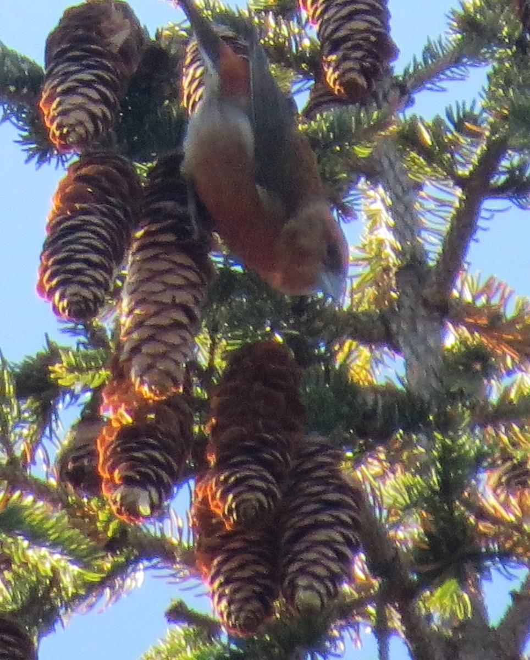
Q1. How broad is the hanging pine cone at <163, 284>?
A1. Looks like 3.5 cm.

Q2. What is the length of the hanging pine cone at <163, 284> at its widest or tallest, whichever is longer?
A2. I make the hanging pine cone at <163, 284> about 10.5 cm.

